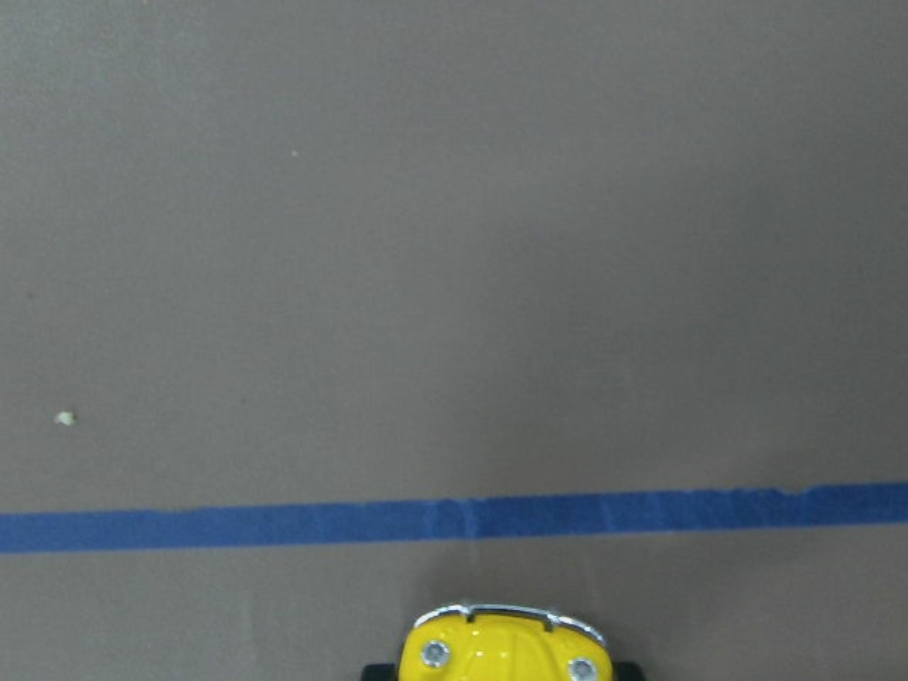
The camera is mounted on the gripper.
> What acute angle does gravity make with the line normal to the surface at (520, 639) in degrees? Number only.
30
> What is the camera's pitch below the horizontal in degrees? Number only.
88
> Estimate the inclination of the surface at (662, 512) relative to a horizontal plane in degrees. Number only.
0
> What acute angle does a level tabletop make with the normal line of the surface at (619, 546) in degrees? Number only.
90
